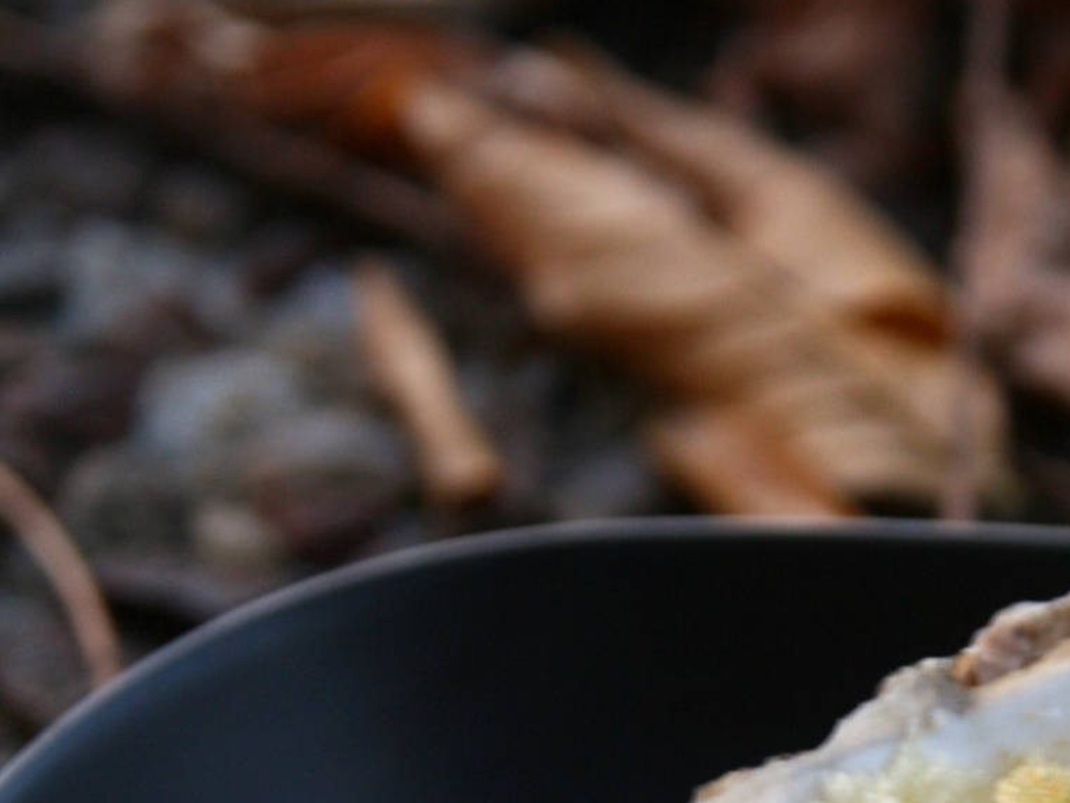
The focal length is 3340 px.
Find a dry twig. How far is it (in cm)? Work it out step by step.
Pixel: (423, 390)
Edge pixels: (360, 260), (475, 499)
Apparent span = sqrt((475 - 360)**2 + (499 - 260)**2) = 265 px
Physical span ~ 1.9 cm
Distance from the camera = focal length * physical span / apparent span = 3340 * 1.9 / 265 = 23.9 cm
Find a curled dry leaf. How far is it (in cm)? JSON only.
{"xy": [629, 238], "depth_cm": 24.3}
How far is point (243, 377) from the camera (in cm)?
24.8
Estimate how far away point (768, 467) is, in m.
0.234
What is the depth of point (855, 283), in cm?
24.0
